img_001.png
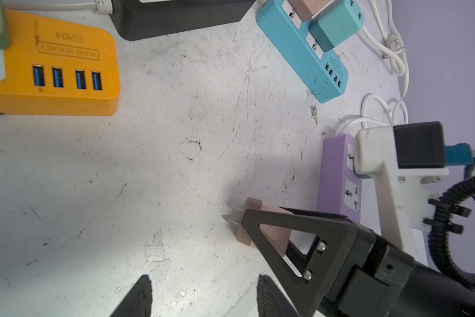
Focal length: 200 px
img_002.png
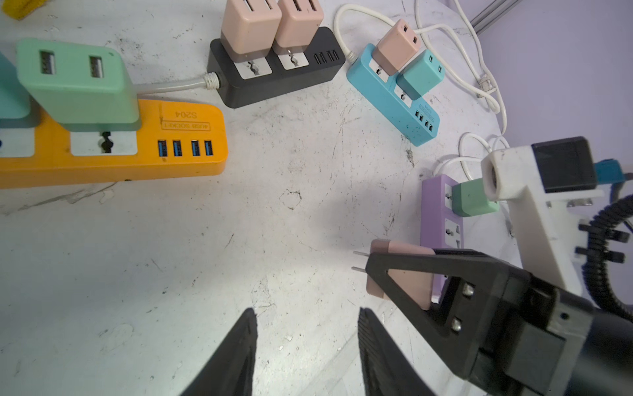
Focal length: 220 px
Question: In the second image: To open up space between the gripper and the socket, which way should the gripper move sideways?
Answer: Left

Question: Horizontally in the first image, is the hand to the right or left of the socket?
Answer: Right

